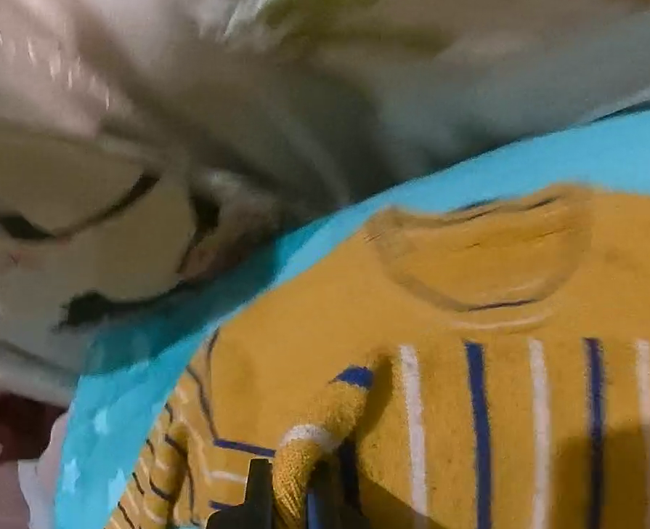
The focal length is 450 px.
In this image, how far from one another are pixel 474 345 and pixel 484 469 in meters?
0.058

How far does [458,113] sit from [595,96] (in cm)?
8.7

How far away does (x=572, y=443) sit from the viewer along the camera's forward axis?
0.156 meters

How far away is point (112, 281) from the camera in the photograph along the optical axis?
33.6cm

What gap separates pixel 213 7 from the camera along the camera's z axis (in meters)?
0.211

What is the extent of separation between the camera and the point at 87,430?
1.607 feet

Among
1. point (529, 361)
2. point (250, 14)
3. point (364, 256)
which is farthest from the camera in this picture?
point (364, 256)

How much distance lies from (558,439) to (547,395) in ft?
0.066

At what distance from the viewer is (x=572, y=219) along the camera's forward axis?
0.195 m

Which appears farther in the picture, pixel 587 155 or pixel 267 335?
pixel 267 335

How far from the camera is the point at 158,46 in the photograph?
0.840ft

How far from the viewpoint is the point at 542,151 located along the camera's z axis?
0.244 meters

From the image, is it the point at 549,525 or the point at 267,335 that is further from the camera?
the point at 267,335

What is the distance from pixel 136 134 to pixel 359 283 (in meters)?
0.202

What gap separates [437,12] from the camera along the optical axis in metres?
0.185

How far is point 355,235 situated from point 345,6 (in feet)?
0.478

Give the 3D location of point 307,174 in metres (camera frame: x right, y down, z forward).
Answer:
(-0.014, -0.080, 0.387)

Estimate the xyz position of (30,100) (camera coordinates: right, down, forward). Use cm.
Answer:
(-20.1, -12.9, 25.4)

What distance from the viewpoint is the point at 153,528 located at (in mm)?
282

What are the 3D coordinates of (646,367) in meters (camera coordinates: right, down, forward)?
(0.135, 0.034, 0.147)

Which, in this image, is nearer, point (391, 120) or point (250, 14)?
point (250, 14)

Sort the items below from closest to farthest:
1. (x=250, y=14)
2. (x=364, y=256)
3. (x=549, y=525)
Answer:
(x=549, y=525) < (x=250, y=14) < (x=364, y=256)

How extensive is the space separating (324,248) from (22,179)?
216 mm
